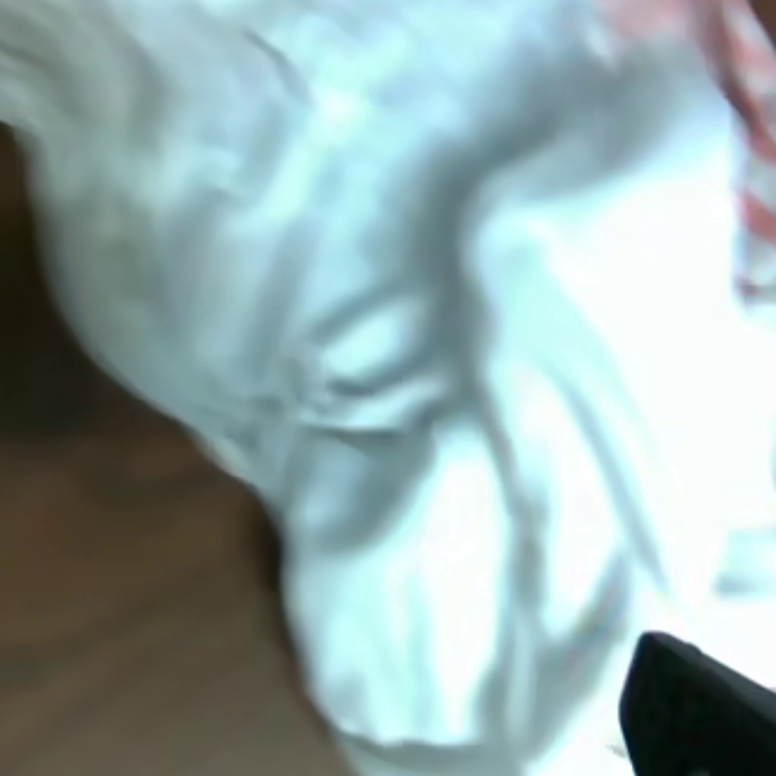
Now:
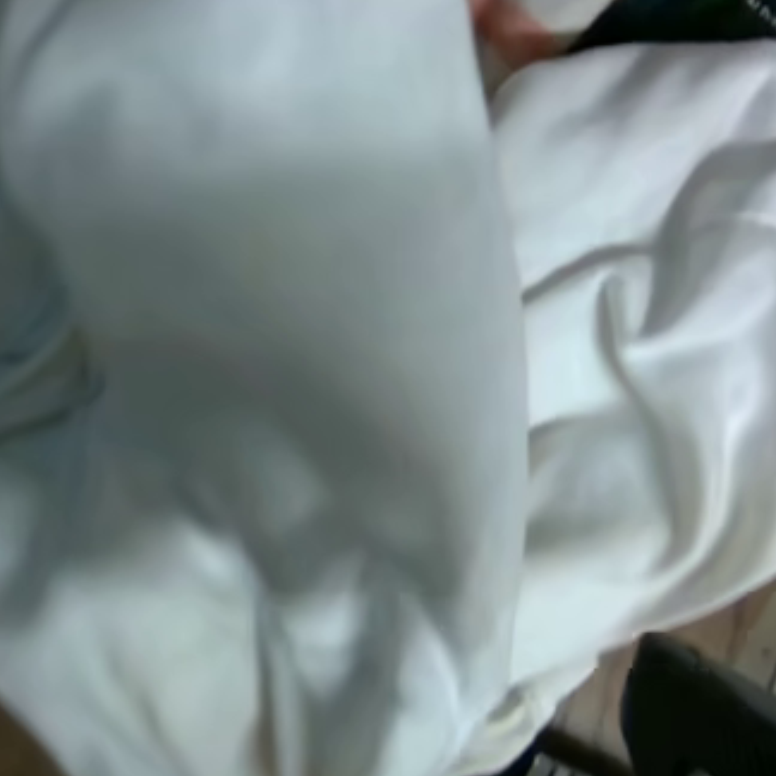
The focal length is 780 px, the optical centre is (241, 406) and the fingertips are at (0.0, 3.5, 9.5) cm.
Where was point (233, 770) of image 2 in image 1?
[464, 703]
